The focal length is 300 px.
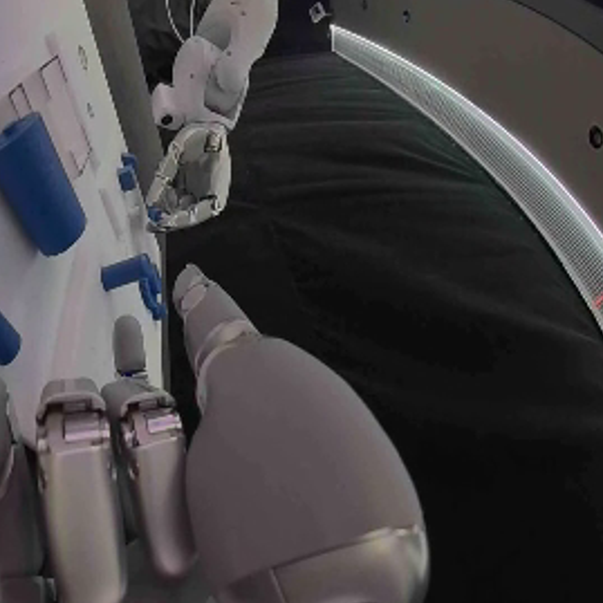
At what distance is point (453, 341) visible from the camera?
84.3 cm

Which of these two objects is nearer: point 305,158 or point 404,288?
point 404,288

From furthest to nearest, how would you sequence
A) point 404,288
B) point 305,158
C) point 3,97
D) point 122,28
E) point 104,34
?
point 305,158, point 404,288, point 122,28, point 104,34, point 3,97

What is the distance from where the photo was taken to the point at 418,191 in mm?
1236

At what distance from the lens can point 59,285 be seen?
0.143m

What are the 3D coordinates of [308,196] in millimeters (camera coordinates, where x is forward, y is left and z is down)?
(1112, -33, -313)

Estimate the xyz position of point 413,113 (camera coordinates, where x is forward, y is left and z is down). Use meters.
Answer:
(1.735, -0.732, -0.921)

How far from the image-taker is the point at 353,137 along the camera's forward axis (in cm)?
141.7

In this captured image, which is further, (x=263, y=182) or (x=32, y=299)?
(x=263, y=182)

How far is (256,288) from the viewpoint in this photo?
2.796 feet

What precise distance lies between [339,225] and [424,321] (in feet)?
1.257

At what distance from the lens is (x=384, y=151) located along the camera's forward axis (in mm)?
1384

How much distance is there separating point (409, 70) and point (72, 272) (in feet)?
7.618

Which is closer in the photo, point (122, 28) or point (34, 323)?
point (34, 323)

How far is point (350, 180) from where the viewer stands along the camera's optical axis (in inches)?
47.41

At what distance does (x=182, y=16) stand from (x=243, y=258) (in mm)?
1044

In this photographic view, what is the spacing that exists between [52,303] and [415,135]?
1.773 metres

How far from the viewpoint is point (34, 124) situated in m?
0.092

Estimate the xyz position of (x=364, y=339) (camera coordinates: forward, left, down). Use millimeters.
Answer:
(812, -171, 79)

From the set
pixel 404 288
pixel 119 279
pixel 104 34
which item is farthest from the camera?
pixel 404 288

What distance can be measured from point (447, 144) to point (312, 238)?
1.131 metres

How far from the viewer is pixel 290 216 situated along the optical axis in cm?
103.7

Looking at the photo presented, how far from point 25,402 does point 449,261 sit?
3.777 ft
